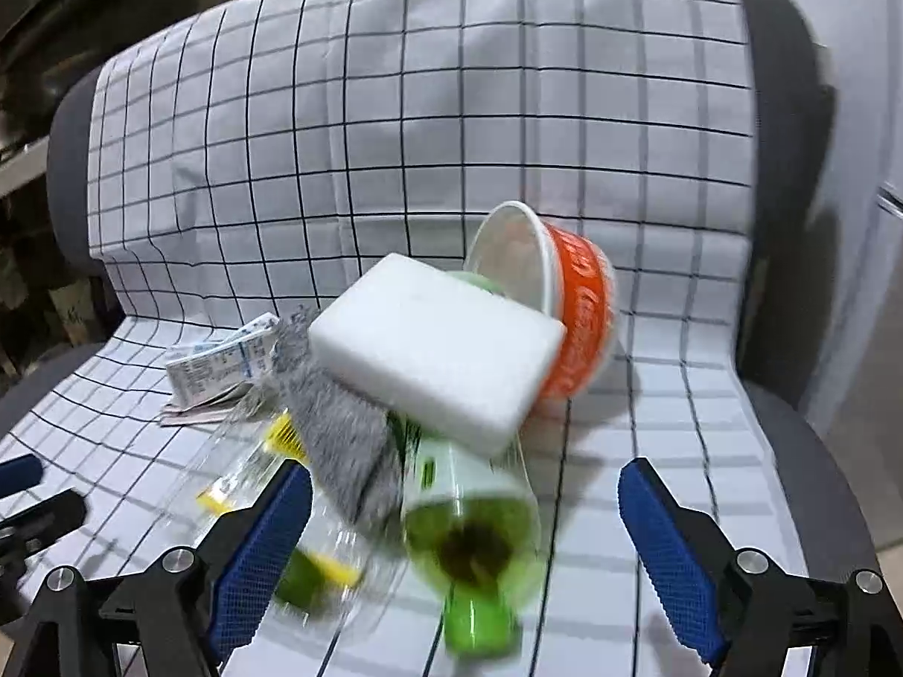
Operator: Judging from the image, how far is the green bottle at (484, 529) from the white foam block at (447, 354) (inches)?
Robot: 3.5 inches
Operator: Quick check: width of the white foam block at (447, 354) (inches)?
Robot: 2.7 inches
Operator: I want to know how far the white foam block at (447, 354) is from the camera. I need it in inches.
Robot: 7.7 inches
